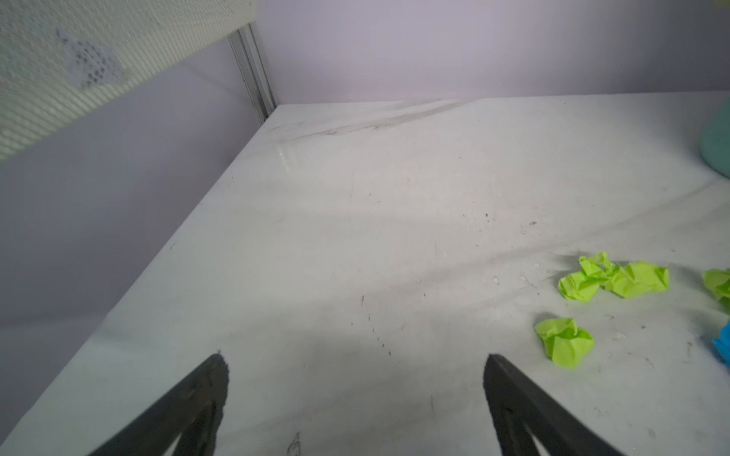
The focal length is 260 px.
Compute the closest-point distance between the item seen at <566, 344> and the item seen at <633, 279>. 0.9 in.
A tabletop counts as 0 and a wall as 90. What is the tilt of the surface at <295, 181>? 0 deg.
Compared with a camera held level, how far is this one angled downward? 47 deg.
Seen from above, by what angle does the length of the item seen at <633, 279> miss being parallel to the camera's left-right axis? 5 deg.
